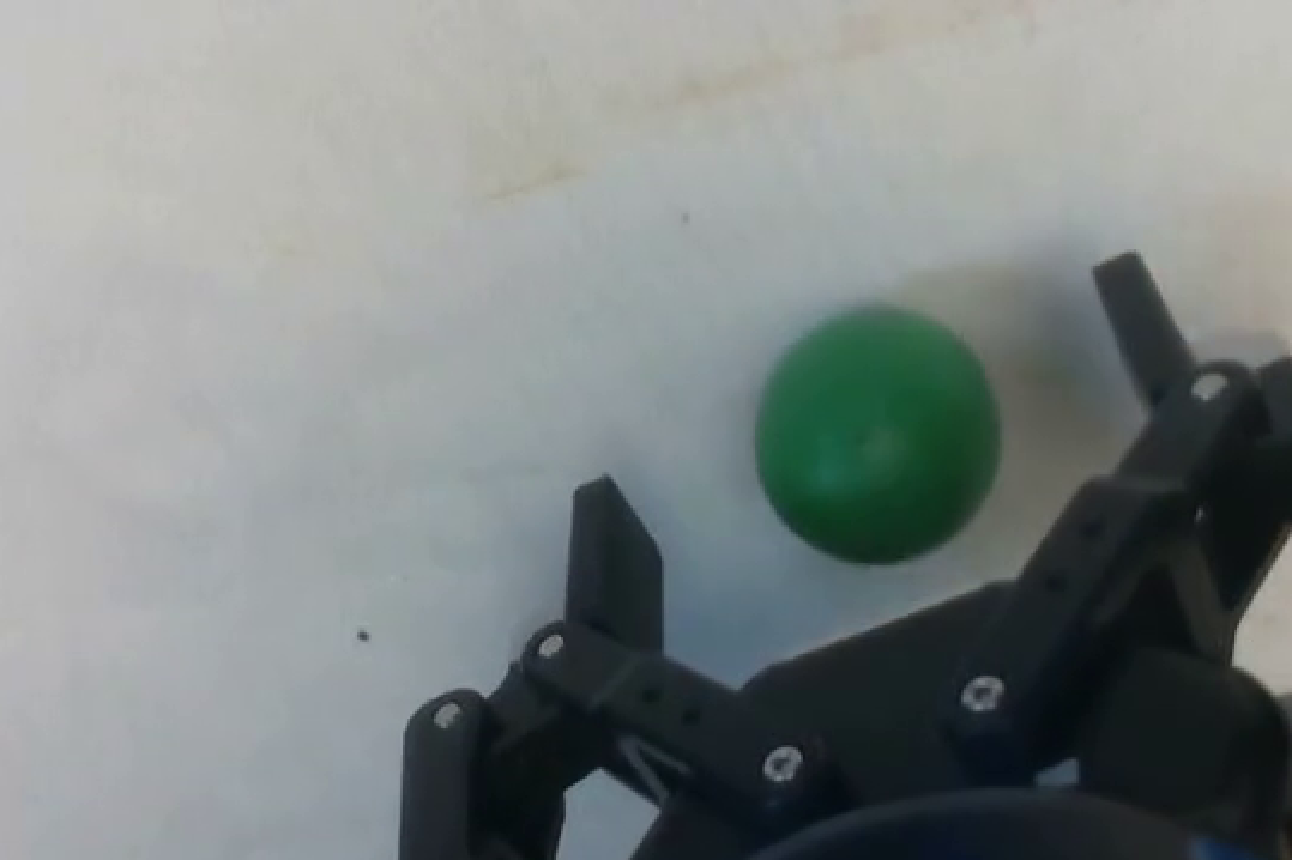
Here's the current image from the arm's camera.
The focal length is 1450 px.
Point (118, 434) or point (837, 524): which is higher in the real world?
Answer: point (837, 524)
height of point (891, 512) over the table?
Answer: 1.5 inches
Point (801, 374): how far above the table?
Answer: 1.0 inches
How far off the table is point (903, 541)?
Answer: 1.4 inches
